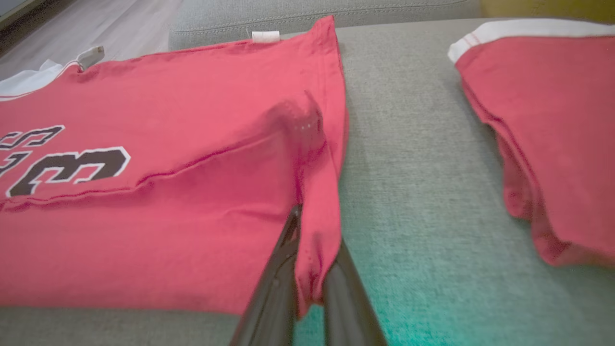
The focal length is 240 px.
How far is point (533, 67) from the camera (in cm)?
12.1
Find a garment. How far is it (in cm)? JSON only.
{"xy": [535, 65], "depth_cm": 12.1}
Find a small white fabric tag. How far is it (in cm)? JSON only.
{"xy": [267, 39], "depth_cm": 22.7}
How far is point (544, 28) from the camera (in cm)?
13.1
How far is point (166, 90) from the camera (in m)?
0.194
